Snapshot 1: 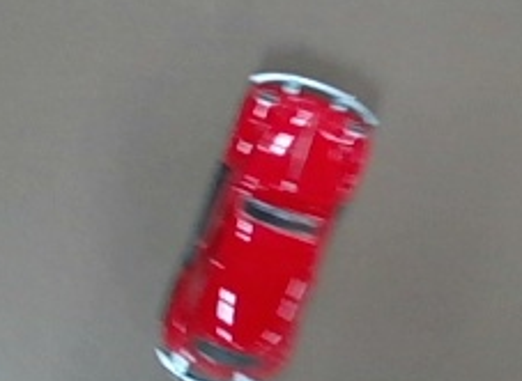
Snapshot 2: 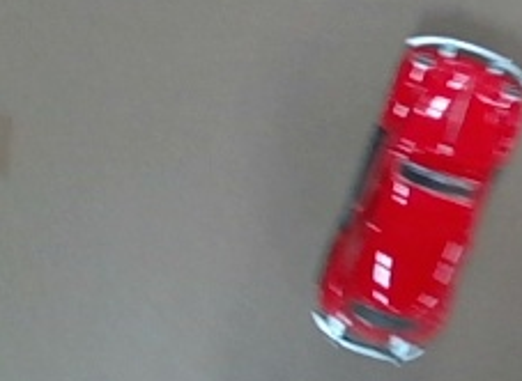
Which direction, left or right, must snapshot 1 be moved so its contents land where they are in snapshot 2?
Right.
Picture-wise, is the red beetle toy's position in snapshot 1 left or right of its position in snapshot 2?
Left.
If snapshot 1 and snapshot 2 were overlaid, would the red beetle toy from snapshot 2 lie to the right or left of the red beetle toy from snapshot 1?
Right.
